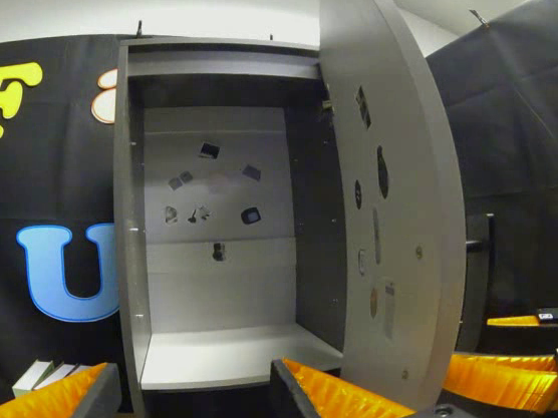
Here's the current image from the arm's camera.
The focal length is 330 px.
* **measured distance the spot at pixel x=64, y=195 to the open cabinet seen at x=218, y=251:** 42.6 cm
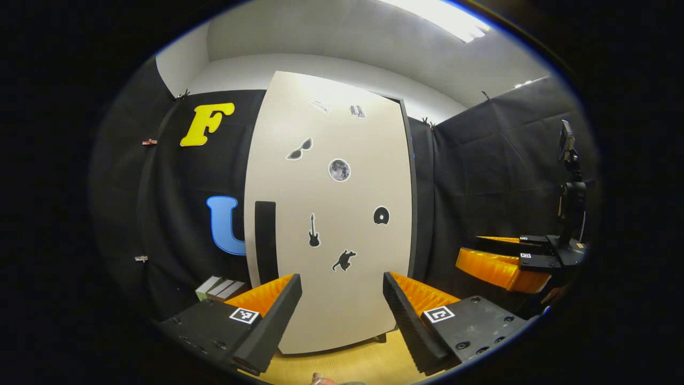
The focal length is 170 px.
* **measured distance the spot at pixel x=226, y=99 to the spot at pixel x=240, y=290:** 99.1 cm
